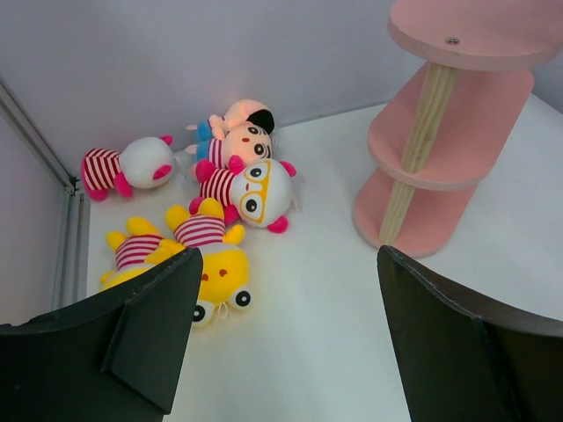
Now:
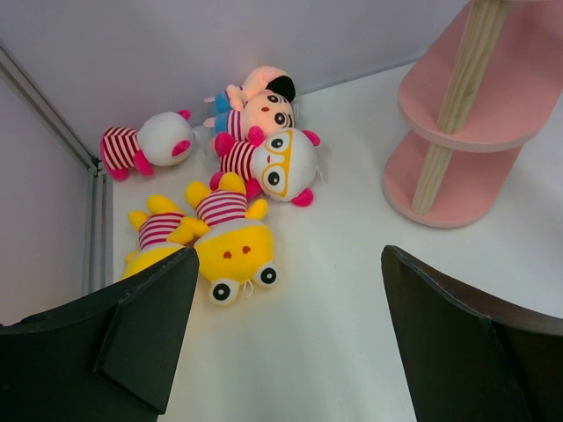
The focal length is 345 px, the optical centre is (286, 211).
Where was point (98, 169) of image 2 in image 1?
[75, 188]
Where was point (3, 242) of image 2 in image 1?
out of view
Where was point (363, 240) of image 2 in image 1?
[334, 267]
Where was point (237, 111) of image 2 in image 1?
[218, 140]
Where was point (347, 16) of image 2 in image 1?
[324, 59]
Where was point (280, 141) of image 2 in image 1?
[258, 171]
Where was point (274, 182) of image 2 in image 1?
[252, 209]
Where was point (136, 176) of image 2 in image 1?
[115, 197]
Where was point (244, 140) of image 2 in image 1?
[224, 167]
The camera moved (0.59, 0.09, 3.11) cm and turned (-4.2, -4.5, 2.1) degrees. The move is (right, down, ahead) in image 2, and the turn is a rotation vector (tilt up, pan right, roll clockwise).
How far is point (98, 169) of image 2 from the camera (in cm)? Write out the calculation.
Match in image 1: (75, 188)
Lens distortion: small
With the camera's turn undone = (75, 188) rotated by (4.2, 4.5, -2.1) degrees = (108, 171)
Disparity in x = 108 - 98 = 10 px
Pixels from centre = 108 - 286 = -178 px
Depth = (focal length × move right - pixels from centre × move ahead) / disparity = (345 × 0.59 - (-178) × 3.11) / 10 = (203.55 - (-553.58)) / 10 = 757.13 / 10 = 75.7 cm
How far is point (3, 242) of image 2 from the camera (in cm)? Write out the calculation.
Match in image 1: out of view, so can't triangulate
Estimated depth ≈ 46.4 cm
